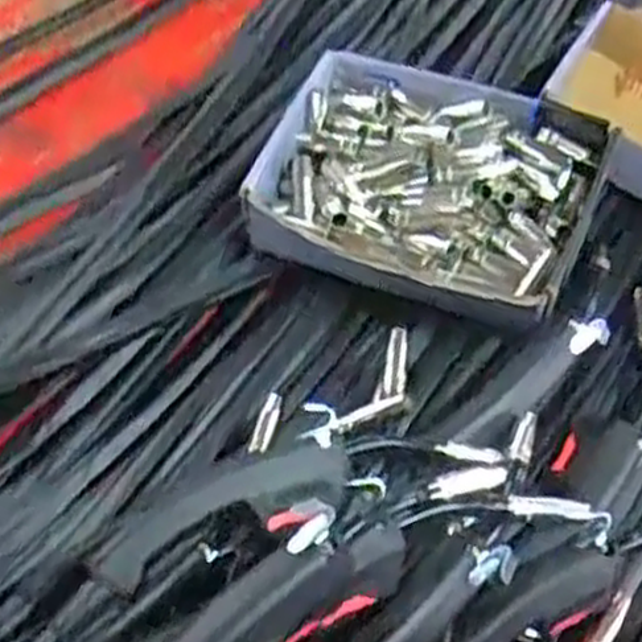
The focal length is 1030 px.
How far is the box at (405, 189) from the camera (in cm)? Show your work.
Edges: (266, 142), (585, 238)
True size: about 25.6 cm
Size in the image = sqrt((585 - 266)^2 + (238 - 142)^2) = 333 px
Depth = focal length * true size / size in the image = 1030 * 25.6 / 333 = 79.2 cm
